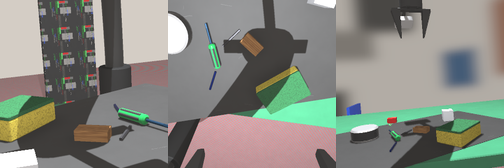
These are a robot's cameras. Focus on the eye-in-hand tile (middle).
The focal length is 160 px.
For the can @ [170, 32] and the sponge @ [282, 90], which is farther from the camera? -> the sponge
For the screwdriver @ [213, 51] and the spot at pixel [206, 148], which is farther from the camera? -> the spot at pixel [206, 148]
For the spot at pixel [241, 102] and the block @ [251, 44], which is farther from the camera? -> the spot at pixel [241, 102]
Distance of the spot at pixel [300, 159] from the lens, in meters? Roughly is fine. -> 1.61 m
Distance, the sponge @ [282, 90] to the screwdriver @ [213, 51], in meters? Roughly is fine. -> 0.19 m
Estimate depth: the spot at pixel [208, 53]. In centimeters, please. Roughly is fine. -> 39 cm
